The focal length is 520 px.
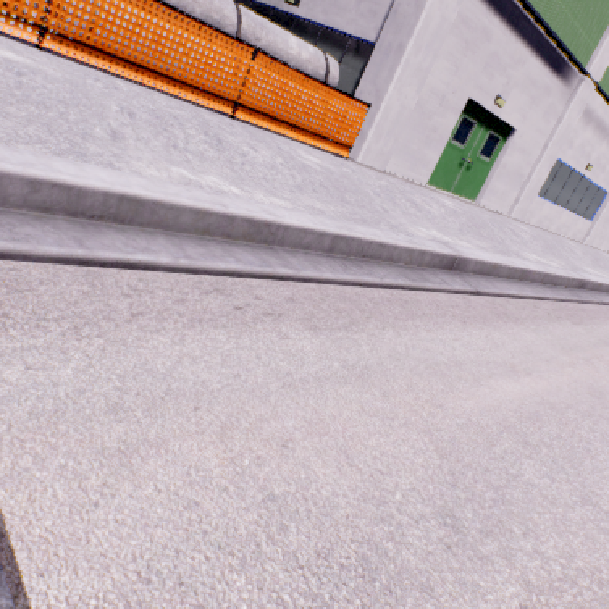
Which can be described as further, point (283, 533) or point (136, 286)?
point (136, 286)

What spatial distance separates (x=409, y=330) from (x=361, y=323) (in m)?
0.45

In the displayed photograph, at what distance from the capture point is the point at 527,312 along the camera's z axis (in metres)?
5.60

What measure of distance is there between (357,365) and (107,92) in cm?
542

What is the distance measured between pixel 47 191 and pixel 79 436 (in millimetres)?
1564

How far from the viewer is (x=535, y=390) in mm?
3534

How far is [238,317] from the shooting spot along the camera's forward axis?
110 inches

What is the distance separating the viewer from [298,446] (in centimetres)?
204

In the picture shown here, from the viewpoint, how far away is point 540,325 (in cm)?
530

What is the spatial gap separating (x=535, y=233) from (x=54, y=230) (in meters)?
15.7

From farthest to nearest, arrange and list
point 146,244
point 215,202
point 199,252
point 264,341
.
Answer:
point 215,202 → point 199,252 → point 146,244 → point 264,341

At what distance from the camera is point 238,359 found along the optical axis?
243 centimetres

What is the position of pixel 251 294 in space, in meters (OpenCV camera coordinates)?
(-0.30, -0.07, 3.12)

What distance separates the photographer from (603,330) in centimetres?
649

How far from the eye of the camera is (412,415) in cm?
256

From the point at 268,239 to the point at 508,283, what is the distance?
3.80 m

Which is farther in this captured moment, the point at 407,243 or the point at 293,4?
the point at 293,4

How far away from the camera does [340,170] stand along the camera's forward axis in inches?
380

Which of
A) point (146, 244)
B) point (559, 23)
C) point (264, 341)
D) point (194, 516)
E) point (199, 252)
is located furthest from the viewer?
point (559, 23)

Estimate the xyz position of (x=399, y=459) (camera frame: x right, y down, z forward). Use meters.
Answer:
(0.41, 0.65, 2.20)

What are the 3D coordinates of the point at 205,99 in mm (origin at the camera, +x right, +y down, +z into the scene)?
(-1608, -3450, 8741)

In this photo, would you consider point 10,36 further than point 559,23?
No

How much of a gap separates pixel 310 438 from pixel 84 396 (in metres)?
0.82
